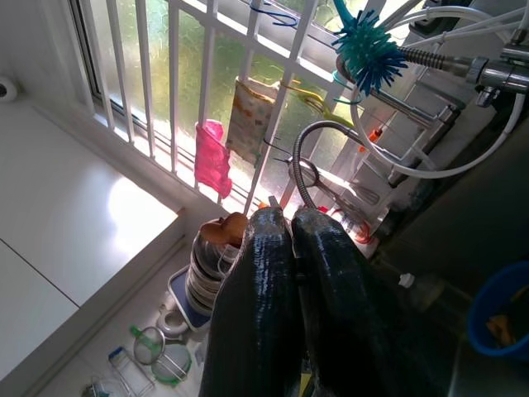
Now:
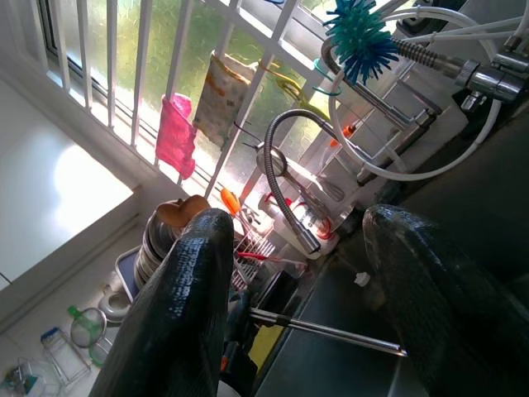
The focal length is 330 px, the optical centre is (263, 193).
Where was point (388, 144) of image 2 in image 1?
[414, 144]
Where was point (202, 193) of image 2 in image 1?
[242, 210]
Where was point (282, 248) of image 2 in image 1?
hidden
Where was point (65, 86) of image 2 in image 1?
[110, 125]
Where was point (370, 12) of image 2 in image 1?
[375, 27]
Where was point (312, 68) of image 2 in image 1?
[331, 80]
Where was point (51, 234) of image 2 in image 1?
[109, 261]
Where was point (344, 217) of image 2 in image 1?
[381, 219]
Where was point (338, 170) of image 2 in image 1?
[369, 175]
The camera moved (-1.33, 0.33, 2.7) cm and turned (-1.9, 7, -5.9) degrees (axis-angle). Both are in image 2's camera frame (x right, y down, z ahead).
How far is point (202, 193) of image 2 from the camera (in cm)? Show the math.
In image 1: (242, 210)
Lens distortion: small
Without the rotation = (242, 210) rotated by (1.9, -7, 5.9) degrees = (200, 195)
Disparity in x = 200 − 202 = -2 px, too small to triangulate
Estimated depth ≈ 101.2 cm
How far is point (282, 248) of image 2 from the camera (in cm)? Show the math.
In image 1: hidden, so can't triangulate
Estimated depth ≈ 88.4 cm
